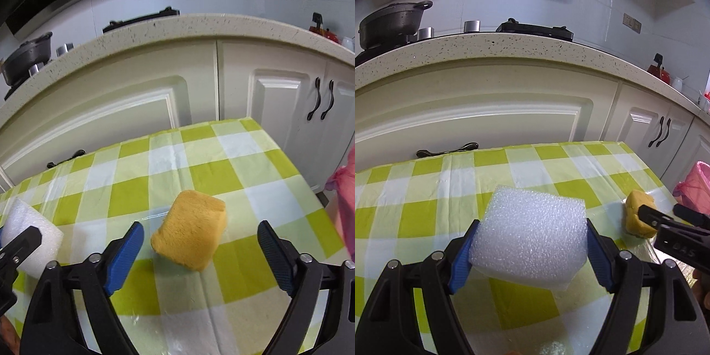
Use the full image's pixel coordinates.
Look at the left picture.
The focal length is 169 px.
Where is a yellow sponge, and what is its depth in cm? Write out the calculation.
Pixel: (190, 228)
Endpoints: (165, 216), (219, 242)
Size in the image = √((219 - 165)² + (242 - 216)²) = 60 px
Actual size ≈ 5.1 cm
Distance from the camera = focal length × actual size / size in the image = 169 × 5.1 / 60 = 14.4 cm
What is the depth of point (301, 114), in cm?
36.4
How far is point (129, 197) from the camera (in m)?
0.200
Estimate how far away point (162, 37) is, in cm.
17.3
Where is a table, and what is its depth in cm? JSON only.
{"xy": [172, 164], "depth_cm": 23.3}
